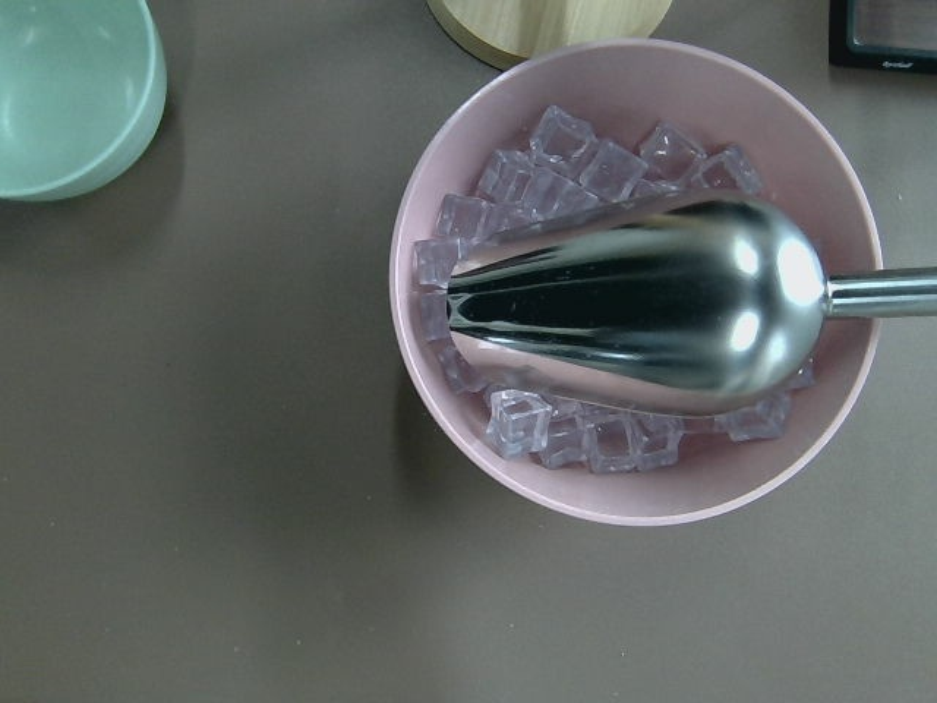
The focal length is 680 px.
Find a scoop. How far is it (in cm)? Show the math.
Position in the image: (671, 303)
Edges: (685, 196), (702, 414)
Size in the image = √((702 - 685)² + (414 - 196)²) = 219 px
Physical size ≈ 8.9 cm
Distance = focal length · physical size / size in the image = 680 · 8.9 / 219 = 27.6 cm
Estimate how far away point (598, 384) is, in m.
0.282
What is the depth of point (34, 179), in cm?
36.4
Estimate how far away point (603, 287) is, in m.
0.269
